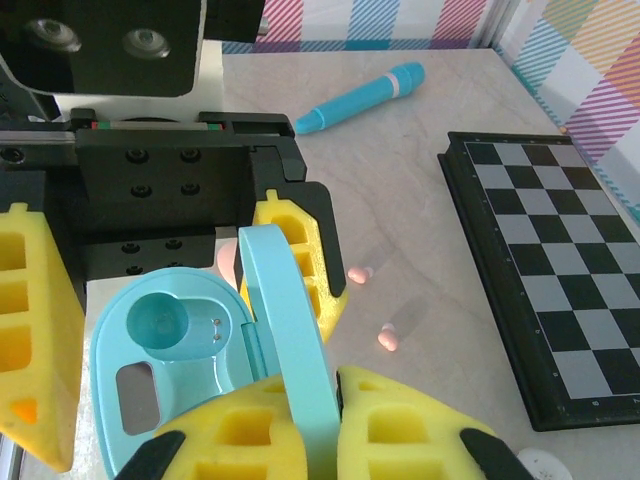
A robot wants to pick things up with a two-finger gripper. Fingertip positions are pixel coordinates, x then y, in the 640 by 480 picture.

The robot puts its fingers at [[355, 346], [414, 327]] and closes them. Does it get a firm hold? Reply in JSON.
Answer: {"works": true}

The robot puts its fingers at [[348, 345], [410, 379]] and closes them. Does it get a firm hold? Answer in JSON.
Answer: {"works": false, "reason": "misses"}

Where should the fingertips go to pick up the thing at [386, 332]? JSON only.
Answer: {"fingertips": [[367, 341], [404, 336]]}

